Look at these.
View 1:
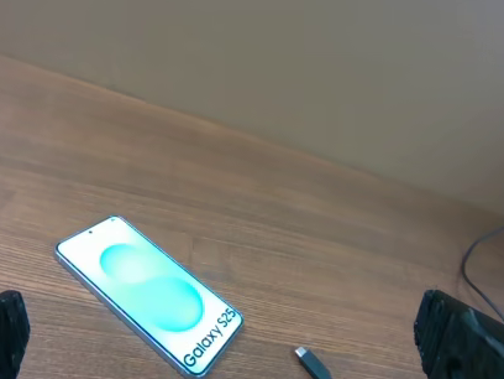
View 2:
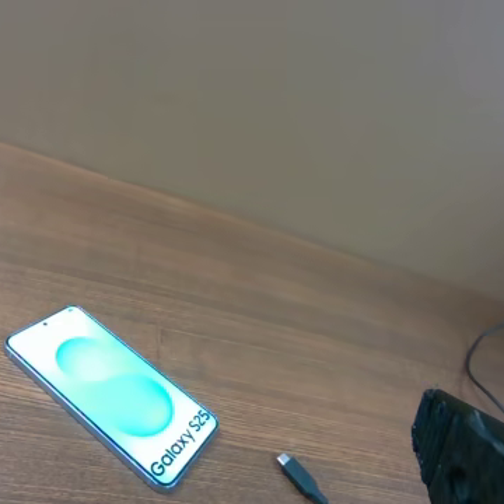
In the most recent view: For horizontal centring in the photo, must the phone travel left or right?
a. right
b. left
a. right
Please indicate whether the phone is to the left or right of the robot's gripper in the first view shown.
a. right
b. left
b. left
